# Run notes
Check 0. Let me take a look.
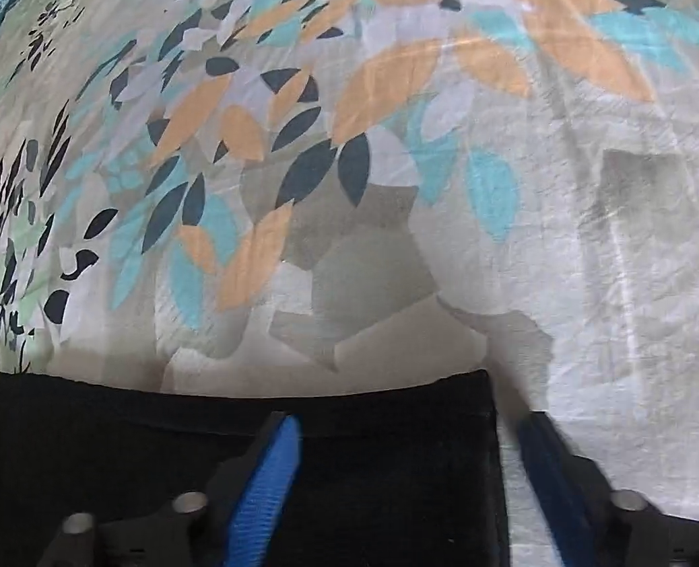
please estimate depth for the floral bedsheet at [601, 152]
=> 4.5 in.
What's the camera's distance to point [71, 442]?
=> That's 6.8 in.
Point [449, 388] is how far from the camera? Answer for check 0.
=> It's roughly 4.7 in from the lens.
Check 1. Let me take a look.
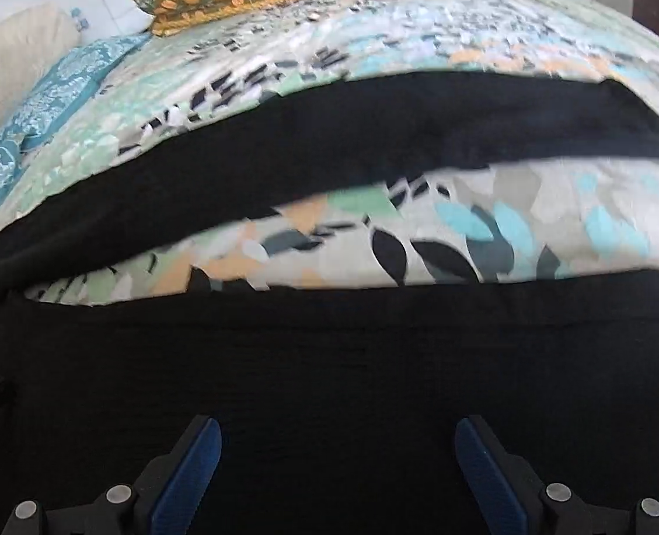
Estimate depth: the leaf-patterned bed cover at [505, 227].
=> 6.7 in.
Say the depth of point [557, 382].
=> That's 4.4 in.
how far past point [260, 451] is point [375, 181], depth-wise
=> Around 3.7 in deeper.
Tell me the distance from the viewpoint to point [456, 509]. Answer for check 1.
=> 3.7 in or so.
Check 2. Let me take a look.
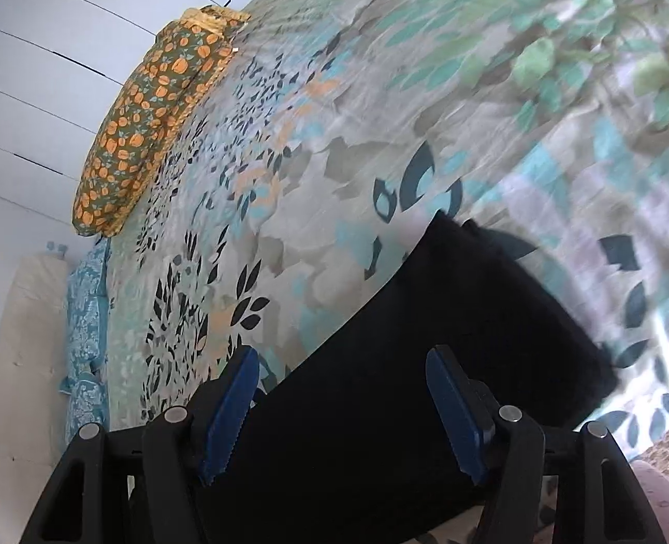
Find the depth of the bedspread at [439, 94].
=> 9.3 in or so.
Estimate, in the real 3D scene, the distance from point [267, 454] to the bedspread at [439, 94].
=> 13.8 in or so.
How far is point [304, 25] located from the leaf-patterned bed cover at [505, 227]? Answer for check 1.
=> That's roughly 22.3 in.
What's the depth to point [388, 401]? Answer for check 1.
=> The camera is 4.9 in from point [388, 401].
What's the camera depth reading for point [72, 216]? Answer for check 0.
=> 8.6 in.
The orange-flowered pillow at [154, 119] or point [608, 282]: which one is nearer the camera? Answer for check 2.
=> That would be point [608, 282].
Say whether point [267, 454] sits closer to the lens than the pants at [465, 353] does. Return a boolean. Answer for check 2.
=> False
